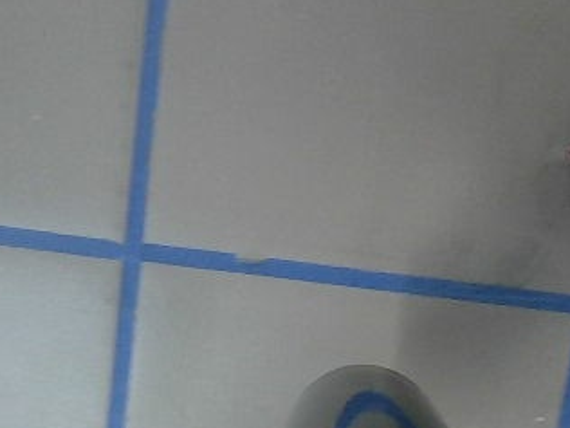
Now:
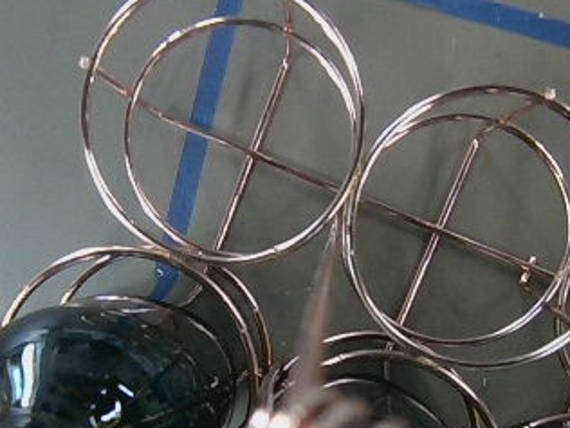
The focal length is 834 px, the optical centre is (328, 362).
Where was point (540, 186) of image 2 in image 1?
out of view
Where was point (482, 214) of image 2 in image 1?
out of view
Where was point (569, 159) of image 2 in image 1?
out of view
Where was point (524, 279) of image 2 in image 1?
out of view
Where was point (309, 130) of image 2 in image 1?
out of view
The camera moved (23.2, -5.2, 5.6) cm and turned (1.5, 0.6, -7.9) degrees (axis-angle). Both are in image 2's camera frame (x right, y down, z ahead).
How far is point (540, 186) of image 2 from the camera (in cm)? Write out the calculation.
Same point in image 1: out of view, so can't triangulate
Depth by eye ≈ 35.9 cm
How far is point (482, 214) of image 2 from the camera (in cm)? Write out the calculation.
Same point in image 1: out of view, so can't triangulate
Depth by eye ≈ 36.2 cm
